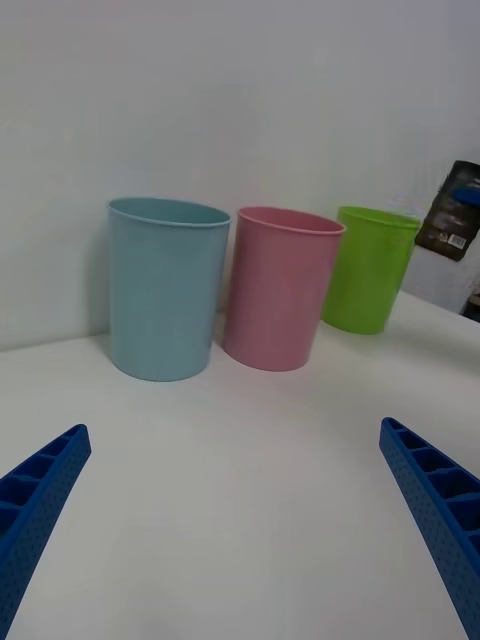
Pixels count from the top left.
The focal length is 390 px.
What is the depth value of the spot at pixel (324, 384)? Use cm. approx. 55.9cm
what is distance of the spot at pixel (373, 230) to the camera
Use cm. approx. 65.0cm
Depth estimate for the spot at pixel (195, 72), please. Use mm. approx. 514mm
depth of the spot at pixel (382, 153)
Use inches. approx. 32.1in
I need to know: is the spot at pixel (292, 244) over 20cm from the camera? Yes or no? yes
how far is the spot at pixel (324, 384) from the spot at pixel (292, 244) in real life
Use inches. approx. 8.1in
